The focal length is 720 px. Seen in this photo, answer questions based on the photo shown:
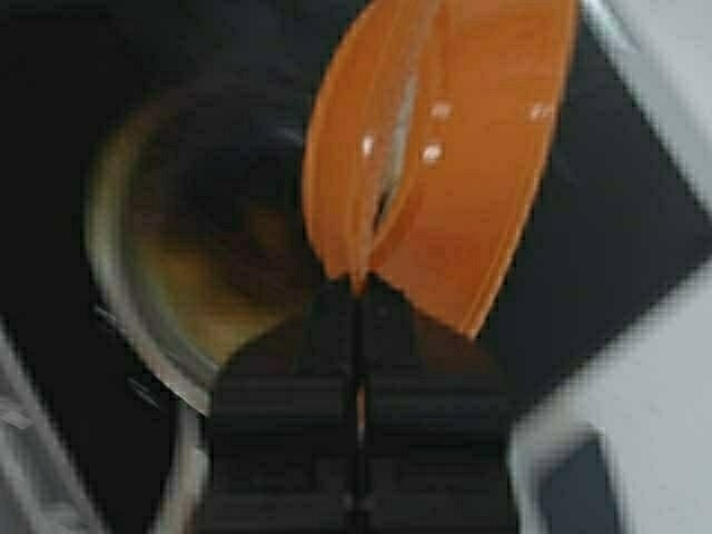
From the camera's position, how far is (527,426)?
431 millimetres

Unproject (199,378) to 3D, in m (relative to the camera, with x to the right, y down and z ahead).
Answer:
(-0.089, 0.060, 0.332)

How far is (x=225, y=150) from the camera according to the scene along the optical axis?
14.83 inches

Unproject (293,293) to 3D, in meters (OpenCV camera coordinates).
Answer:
(-0.051, 0.023, 0.379)

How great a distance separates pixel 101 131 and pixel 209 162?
0.177 ft

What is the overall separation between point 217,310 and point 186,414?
0.172 ft

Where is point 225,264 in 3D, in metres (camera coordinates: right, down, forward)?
(-0.083, 0.008, 0.362)

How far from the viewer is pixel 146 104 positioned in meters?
0.37

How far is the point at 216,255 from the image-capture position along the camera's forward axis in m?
0.36

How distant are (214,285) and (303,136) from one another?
0.10 meters

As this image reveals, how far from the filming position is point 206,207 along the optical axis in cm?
36.3

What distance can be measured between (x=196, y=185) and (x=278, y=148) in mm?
52

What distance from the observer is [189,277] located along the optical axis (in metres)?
0.35

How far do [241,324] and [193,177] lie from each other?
0.08 m

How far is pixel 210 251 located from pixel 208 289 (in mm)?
19

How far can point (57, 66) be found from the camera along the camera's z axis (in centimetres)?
34.8

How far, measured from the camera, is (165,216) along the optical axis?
1.153 ft

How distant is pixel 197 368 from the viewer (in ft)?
1.10
